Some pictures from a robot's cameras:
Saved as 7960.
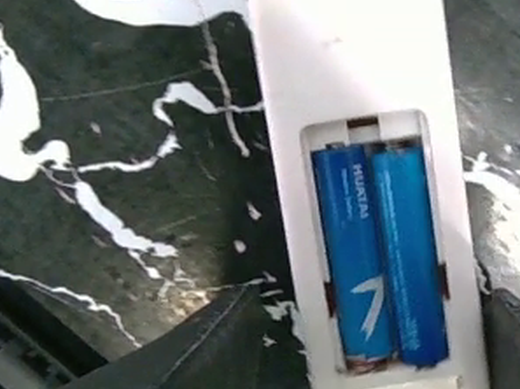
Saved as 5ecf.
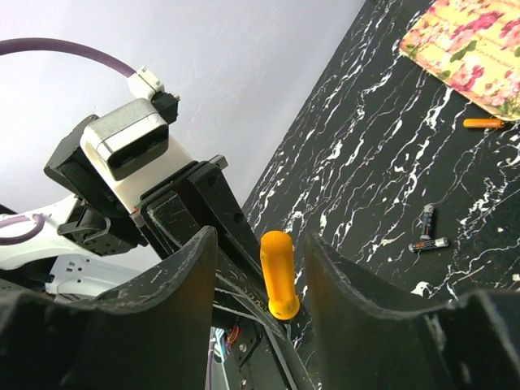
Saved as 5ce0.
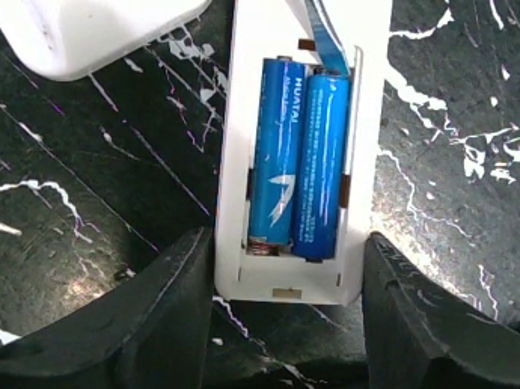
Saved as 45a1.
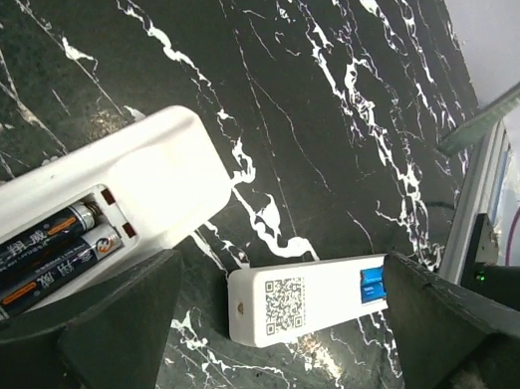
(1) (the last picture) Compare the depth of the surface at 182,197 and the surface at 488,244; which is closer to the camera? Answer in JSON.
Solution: {"result": "surface at 182,197"}
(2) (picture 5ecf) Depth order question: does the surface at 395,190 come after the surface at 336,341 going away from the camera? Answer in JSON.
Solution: {"result": true}
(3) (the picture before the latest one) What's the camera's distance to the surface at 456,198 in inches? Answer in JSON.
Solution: {"result_in": 6.3}
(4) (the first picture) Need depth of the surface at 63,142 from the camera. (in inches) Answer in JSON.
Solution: {"result_in": 6.1}
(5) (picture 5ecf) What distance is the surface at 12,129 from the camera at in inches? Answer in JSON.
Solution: {"result_in": 25.7}
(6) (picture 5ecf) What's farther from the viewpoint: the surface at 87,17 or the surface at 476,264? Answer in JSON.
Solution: {"result": "surface at 87,17"}
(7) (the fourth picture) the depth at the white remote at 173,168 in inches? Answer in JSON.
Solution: {"result_in": 6.0}
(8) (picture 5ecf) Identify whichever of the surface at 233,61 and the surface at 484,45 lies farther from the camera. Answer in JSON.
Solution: {"result": "surface at 233,61"}
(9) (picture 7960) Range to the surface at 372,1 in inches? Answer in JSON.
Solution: {"result_in": 4.8}
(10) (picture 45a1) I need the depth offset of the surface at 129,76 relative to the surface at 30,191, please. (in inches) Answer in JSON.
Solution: {"result_in": 1.8}
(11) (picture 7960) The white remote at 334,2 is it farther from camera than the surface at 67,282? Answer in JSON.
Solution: {"result": false}
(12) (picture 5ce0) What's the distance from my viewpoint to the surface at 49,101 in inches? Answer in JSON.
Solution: {"result_in": 5.8}
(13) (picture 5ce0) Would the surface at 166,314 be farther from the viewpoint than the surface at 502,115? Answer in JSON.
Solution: {"result": false}
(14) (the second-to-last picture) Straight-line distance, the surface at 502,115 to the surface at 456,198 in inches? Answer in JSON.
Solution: {"result_in": 1.0}
